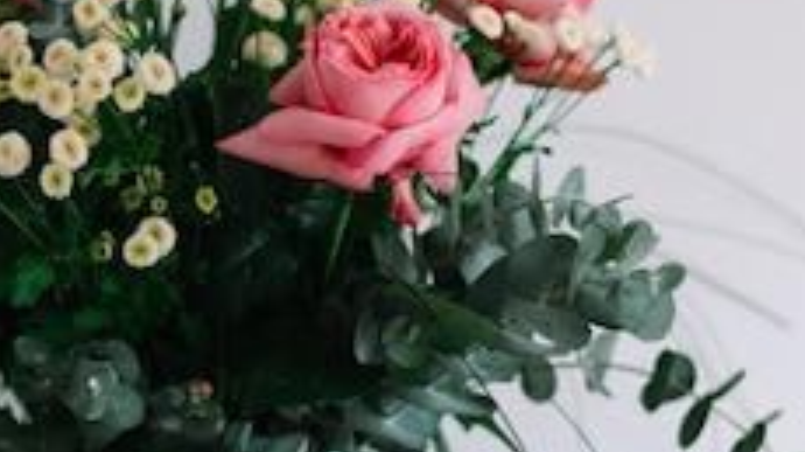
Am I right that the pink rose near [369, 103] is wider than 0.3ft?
Yes.

